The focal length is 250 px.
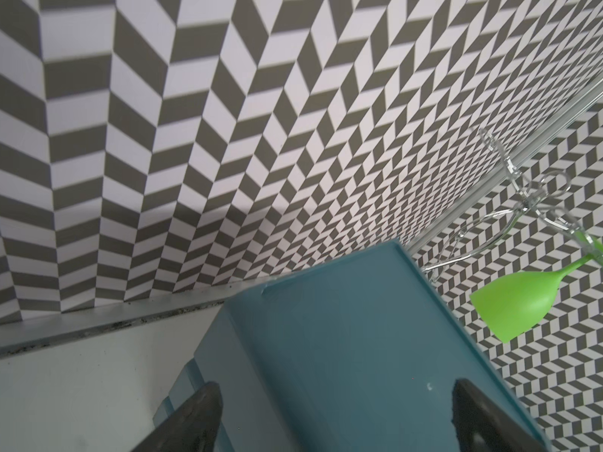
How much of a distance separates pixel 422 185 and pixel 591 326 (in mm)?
502

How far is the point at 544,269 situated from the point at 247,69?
0.770 m

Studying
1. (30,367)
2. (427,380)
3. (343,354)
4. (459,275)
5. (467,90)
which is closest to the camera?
(343,354)

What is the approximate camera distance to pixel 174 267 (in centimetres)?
31.8

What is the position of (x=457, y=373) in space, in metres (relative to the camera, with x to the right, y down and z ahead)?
(0.117, 0.104, 0.179)

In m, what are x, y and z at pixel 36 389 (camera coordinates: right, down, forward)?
(-0.236, 0.137, 0.236)

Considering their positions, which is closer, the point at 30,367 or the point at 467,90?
the point at 30,367

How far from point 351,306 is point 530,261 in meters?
0.695

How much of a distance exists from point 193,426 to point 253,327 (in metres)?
0.047

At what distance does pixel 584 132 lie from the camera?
52.8 cm

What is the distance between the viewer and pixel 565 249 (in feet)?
1.801

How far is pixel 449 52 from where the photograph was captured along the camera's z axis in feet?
0.870

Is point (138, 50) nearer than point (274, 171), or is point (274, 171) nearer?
point (138, 50)

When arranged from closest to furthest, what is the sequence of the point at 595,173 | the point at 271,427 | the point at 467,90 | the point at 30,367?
the point at 271,427, the point at 30,367, the point at 467,90, the point at 595,173

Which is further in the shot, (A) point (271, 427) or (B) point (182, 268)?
(B) point (182, 268)

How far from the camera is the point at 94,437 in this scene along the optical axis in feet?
0.766

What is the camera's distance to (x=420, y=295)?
8.47 inches

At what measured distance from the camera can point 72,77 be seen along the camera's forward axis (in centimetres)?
14.6

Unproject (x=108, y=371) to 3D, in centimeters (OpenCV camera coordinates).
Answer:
(-19.8, 14.0, 26.7)

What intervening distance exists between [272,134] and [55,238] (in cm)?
19.1

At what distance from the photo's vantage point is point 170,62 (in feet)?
0.526

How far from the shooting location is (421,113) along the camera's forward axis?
12.85 inches

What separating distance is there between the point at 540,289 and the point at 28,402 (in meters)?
0.596
